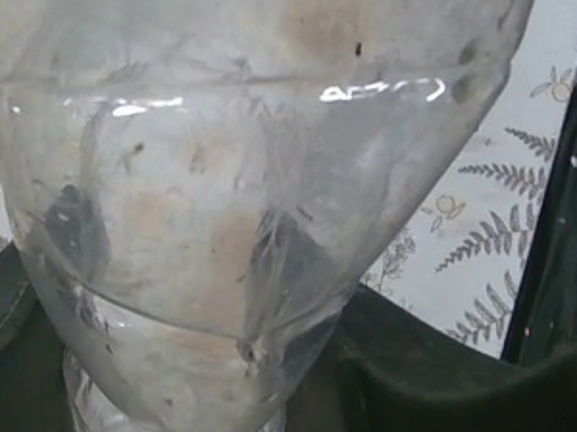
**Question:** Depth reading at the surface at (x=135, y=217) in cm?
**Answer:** approximately 6.3 centimeters

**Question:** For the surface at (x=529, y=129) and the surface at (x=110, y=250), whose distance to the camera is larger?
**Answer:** the surface at (x=529, y=129)

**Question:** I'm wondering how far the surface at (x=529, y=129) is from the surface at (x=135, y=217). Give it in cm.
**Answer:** approximately 30.2 centimeters

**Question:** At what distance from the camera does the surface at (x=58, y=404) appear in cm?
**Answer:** approximately 11.4 centimeters

